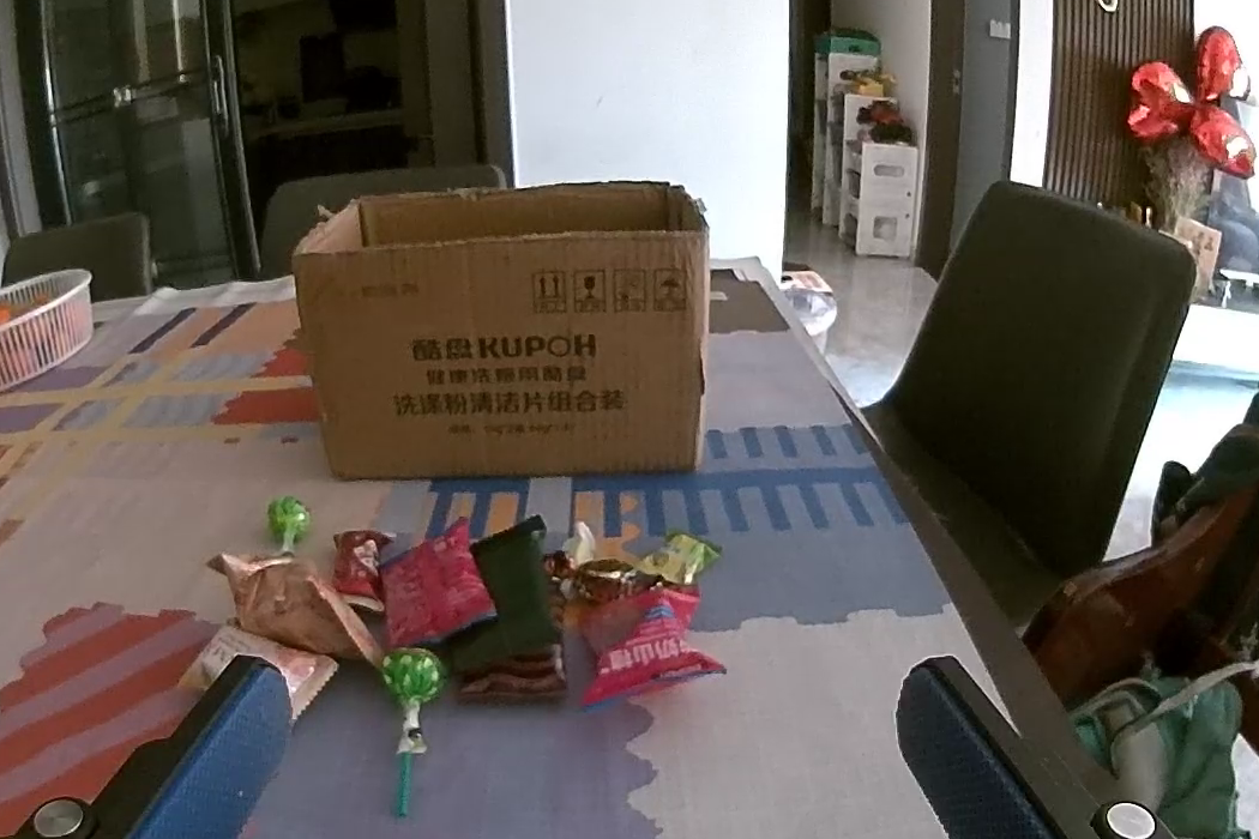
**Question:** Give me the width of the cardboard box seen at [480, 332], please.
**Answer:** 23.1cm.

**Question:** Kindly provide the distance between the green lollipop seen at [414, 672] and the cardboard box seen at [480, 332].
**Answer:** 19.3cm.

